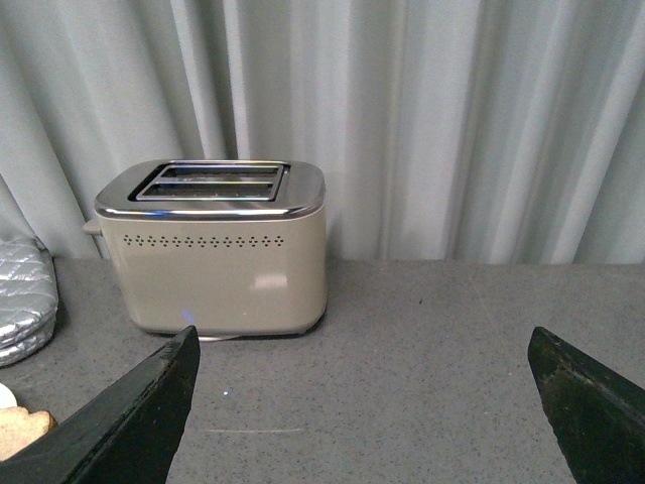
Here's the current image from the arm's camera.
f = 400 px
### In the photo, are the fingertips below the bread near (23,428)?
no

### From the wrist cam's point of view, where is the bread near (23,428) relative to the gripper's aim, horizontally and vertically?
10.9 in left, then 9.8 in down

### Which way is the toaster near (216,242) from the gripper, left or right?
left

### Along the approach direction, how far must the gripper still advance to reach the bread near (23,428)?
~5.9 in

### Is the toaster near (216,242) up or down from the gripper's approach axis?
down

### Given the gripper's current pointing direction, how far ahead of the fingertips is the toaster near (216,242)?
~11.3 in

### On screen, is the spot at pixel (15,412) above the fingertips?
no

